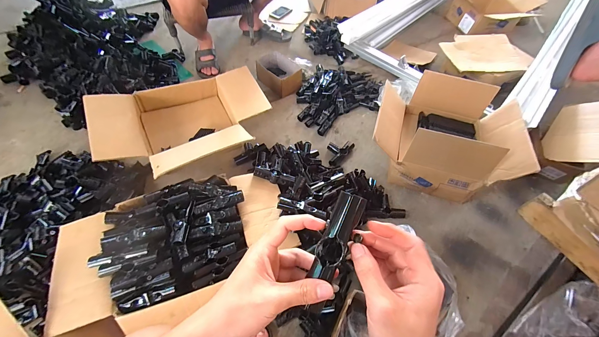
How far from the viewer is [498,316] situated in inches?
28.61

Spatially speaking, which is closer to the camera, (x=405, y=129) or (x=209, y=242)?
(x=209, y=242)

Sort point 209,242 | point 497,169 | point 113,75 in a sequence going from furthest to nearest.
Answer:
point 113,75 > point 497,169 > point 209,242

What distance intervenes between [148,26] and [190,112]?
30.40 inches

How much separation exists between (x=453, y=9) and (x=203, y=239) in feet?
7.274

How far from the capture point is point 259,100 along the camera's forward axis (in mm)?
945

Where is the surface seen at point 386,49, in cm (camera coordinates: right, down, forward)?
(50.2, -68.7, 145.1)

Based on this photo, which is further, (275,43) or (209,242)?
(275,43)

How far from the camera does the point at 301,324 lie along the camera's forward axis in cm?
64.9

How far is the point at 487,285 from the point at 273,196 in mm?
723

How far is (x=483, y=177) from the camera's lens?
0.822m

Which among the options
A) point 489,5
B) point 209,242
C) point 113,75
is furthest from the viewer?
point 489,5

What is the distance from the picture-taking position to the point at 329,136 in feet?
3.536

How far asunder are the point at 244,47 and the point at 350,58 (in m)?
0.593

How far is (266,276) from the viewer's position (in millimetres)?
259

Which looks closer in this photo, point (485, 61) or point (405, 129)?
point (405, 129)

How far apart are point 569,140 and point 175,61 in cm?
177.7

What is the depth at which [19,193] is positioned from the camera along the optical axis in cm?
75.6

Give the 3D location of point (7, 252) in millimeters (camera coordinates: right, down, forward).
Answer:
(-747, 215, 646)

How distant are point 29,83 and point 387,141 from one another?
153.8 centimetres

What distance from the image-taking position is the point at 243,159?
3.087 ft

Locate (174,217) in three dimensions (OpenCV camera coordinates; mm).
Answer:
(-330, 128, 664)

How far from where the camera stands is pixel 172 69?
48.60 inches
